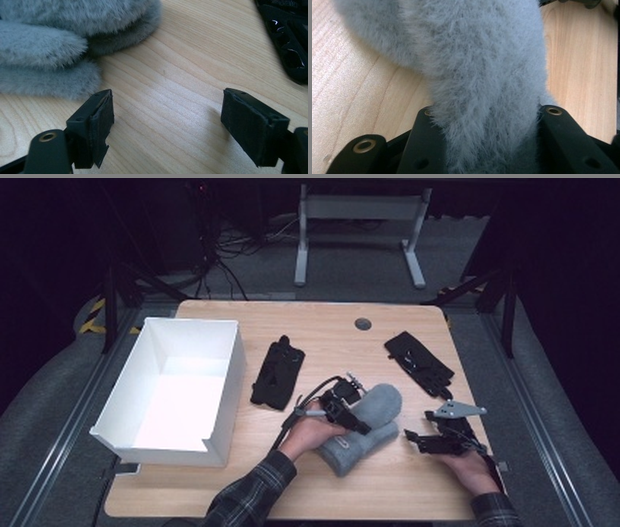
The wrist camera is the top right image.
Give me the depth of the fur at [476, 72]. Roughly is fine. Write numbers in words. Sixty-seven millimetres
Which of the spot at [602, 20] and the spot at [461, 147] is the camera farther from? The spot at [602, 20]
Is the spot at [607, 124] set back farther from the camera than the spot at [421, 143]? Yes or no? Yes
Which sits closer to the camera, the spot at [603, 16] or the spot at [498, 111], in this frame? The spot at [498, 111]
